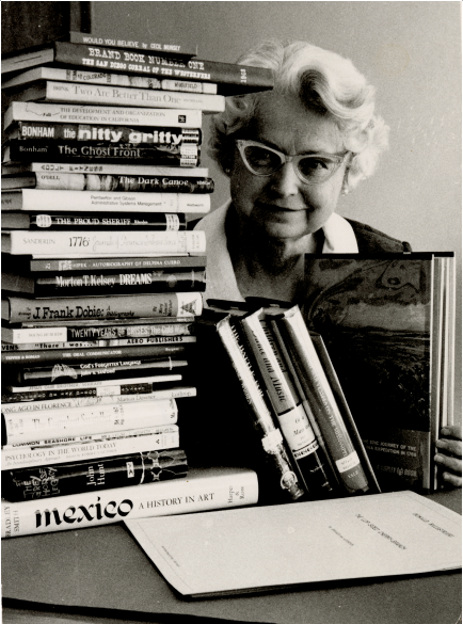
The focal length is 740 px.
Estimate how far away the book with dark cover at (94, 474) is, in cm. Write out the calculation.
Edges: (1, 487), (187, 463)
True span ≈ 22.2 cm
Span in the image = √((187 - 1)² + (487 - 463)²) = 188 px
Distance from the camera = focal length × true span / span in the image = 740 × 22.2 / 188 = 87.4 cm
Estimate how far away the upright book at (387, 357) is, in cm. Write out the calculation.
Edges: (390, 255), (389, 490)
True span ≈ 31.8 cm
Span in the image = √((390 - 389)² + (490 - 255)²) = 235 px
Distance from the camera = focal length × true span / span in the image = 740 × 31.8 / 235 = 100.1 cm
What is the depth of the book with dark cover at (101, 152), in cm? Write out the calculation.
Edges: (3, 151), (199, 155)
True span ≈ 23.6 cm
Span in the image = √((199 - 3)² + (155 - 151)²) = 196 px
Distance from the camera = focal length × true span / span in the image = 740 × 23.6 / 196 = 89.1 cm
